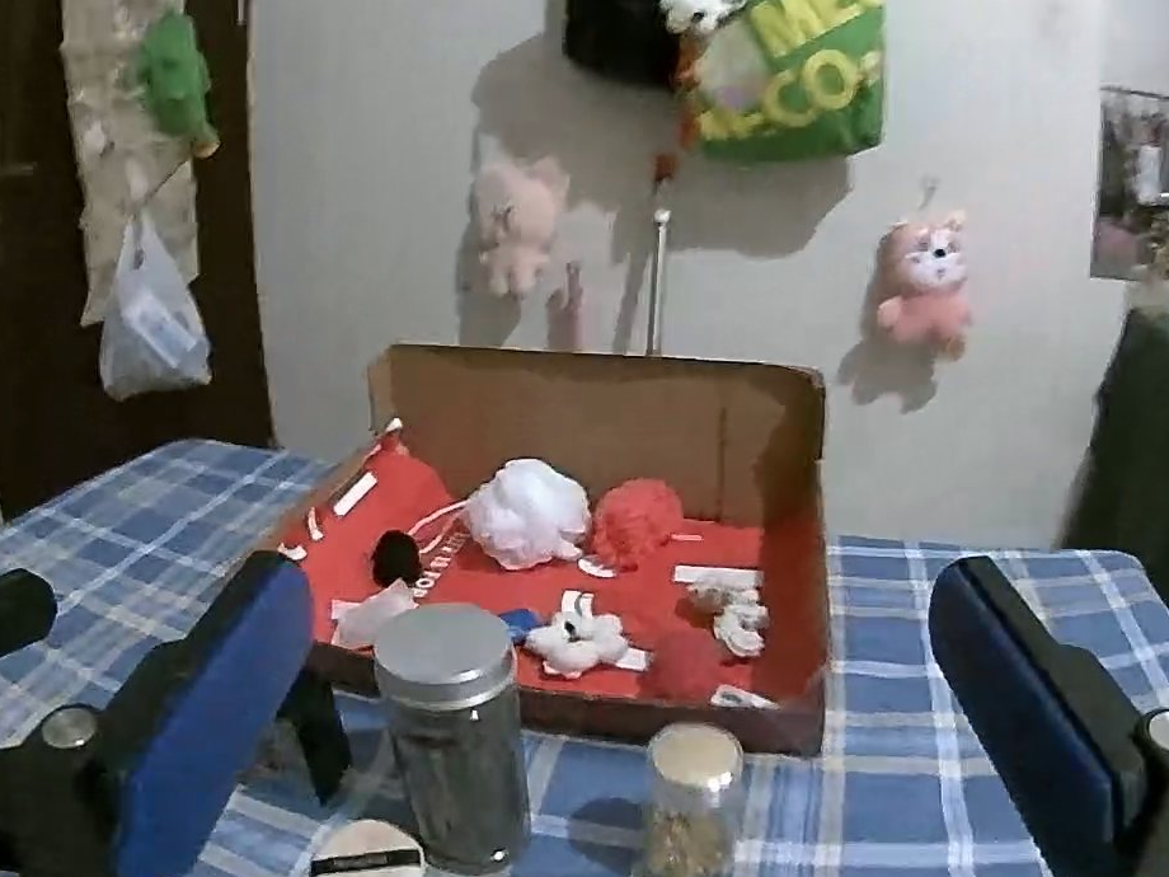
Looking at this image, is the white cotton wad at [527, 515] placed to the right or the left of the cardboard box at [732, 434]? left
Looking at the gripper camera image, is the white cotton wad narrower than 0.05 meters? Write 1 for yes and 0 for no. 0
